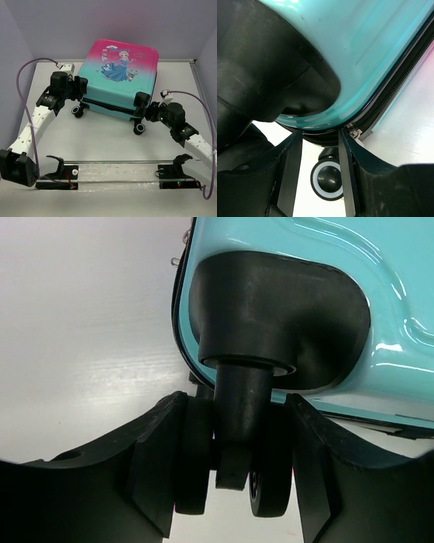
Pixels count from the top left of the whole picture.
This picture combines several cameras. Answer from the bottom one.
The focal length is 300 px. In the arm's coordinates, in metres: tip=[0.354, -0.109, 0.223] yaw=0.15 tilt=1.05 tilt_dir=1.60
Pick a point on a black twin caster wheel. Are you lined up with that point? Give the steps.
Black twin caster wheel: pixel (272, 483)
Where the gripper would land, going straight down: (238, 396)
Gap right in the picture ≈ 0.010 m
Gap up in the picture ≈ -0.036 m
Picture right, in the arm's axes = (cos(yaw), sin(yaw)) = (cos(0.15), sin(0.15)) = (0.989, 0.149)
Picture up, in the arm's axes = (-sin(yaw), cos(yaw)) = (-0.149, 0.989)
Move = gap right * picture right + gap up * picture up = 0.010 * (0.989, 0.149) + (-0.036) * (-0.149, 0.989) = (0.015, -0.034) m
Target = tip + move = (0.354, -0.109) + (0.015, -0.034) = (0.369, -0.143) m
Distance to move = sqrt(0.015^2 + (-0.034)^2) = 0.037 m
Lined up (within 0.02 m)? 0.037 >= 0.02, so no
